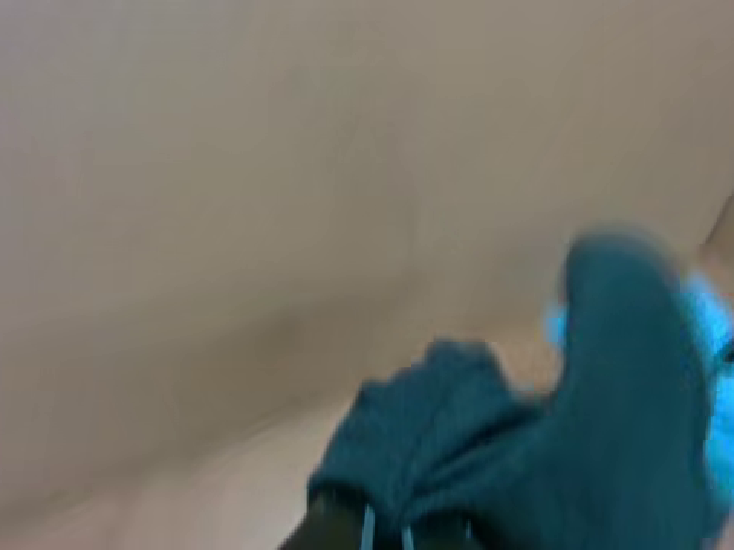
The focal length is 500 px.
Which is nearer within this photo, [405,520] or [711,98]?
[405,520]

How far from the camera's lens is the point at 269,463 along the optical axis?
0.681m

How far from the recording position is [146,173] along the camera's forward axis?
40.0 centimetres

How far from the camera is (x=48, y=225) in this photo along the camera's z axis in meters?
0.394

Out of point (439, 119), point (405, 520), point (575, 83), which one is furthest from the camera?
point (575, 83)

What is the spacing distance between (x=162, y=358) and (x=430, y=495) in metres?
0.514

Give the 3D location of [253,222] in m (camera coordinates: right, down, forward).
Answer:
(-0.106, -0.049, 0.470)

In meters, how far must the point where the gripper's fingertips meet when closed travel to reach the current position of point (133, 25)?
0.349

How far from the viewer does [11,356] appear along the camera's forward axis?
0.452 m

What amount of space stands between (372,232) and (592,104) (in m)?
0.296

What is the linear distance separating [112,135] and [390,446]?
371 mm

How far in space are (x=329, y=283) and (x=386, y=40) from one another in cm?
25.9

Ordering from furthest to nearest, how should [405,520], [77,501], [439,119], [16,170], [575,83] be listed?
[77,501] → [575,83] → [439,119] → [16,170] → [405,520]

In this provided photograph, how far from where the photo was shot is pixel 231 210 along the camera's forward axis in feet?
1.484

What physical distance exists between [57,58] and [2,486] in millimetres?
463

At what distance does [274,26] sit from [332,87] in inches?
2.69

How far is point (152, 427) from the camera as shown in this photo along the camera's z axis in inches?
22.87

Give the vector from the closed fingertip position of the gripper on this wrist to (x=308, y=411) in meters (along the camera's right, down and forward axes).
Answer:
(-0.084, 0.156, 0.597)

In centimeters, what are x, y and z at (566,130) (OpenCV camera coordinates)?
(23.3, -16.8, 56.8)

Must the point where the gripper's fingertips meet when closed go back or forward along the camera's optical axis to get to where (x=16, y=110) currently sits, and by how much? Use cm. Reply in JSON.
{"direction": "forward", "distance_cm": 24.3}

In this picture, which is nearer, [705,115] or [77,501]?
[77,501]

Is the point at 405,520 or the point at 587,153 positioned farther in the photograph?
the point at 587,153

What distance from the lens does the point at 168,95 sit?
37.1 centimetres

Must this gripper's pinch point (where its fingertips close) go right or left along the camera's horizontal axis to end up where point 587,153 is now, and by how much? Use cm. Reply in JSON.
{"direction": "right", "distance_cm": 27.3}

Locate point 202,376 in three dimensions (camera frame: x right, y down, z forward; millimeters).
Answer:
(-184, 114, 565)

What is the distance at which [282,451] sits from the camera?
0.695 meters

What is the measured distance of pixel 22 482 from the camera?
550 millimetres
